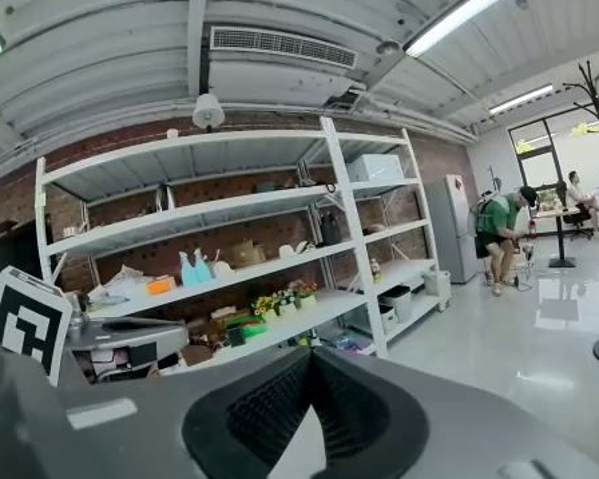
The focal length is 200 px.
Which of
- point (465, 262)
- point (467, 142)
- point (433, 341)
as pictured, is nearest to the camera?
point (433, 341)

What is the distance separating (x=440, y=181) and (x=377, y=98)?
4.743 feet

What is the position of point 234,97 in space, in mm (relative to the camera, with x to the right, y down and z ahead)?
(-589, -1267, 1594)

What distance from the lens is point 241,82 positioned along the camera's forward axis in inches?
56.64

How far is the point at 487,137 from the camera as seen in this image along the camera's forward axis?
10.708 feet

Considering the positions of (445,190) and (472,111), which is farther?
(472,111)

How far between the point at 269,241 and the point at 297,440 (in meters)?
1.467

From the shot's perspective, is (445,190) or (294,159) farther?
(445,190)

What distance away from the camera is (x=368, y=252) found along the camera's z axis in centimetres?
215.9

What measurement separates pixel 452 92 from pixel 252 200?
3.516 m

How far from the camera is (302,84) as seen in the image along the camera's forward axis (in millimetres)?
1622

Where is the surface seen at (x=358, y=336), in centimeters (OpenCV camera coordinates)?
(45.1, 74.4, 139.8)

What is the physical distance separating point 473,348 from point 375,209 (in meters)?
1.698

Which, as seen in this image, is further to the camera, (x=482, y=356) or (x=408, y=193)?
(x=408, y=193)

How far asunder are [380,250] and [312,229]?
36.42 inches

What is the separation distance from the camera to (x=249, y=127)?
1826mm

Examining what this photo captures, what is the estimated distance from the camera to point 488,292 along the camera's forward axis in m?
1.680

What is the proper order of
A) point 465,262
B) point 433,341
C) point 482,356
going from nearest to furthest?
point 482,356 < point 433,341 < point 465,262

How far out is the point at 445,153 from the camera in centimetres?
331.5

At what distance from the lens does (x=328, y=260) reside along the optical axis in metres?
1.874

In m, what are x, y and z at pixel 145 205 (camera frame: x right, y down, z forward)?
(-1.217, -0.285, 1.405)

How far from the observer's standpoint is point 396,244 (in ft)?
7.843

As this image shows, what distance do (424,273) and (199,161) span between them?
229.3cm
